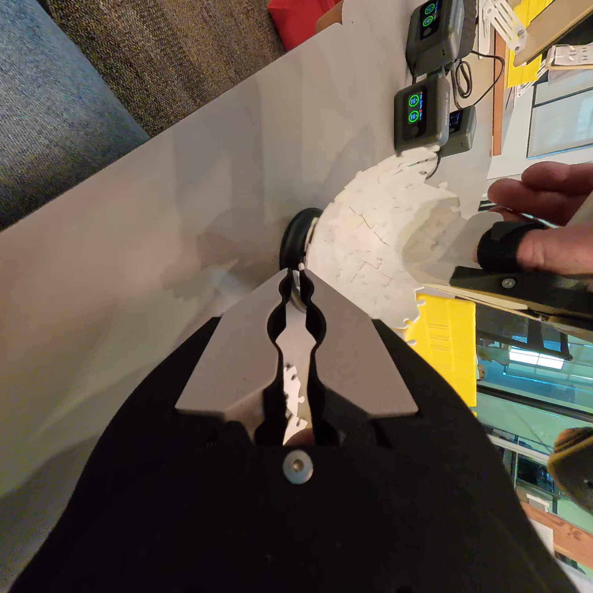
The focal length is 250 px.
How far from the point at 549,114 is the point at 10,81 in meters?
5.339

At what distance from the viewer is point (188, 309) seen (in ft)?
0.445

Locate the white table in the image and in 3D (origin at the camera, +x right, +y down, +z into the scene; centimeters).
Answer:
(160, 208), at (-6.6, -4.3, 12.1)

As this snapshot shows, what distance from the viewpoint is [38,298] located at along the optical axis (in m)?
0.092

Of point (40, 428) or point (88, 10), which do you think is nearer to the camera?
point (40, 428)

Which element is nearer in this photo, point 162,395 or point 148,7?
point 162,395

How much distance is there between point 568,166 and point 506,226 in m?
0.073

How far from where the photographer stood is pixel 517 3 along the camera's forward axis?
0.998 meters

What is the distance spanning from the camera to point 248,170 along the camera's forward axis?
0.157 metres

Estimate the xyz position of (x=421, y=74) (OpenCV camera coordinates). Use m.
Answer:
(0.188, -0.334, 0.375)

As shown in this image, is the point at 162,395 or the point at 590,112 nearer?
the point at 162,395

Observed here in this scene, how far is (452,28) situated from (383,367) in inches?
18.58

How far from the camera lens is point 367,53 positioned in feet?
0.885

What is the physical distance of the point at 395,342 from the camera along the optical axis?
8.5 cm

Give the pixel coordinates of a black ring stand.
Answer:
(293,237)

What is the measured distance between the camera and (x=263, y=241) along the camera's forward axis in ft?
0.565

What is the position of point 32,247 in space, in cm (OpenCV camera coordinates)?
(-9.5, -1.8, 9.0)

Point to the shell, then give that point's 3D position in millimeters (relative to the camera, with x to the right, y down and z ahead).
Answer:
[362, 234], at (50, -47, 188)

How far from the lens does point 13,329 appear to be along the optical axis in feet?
0.289

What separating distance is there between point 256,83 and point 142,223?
0.117 metres
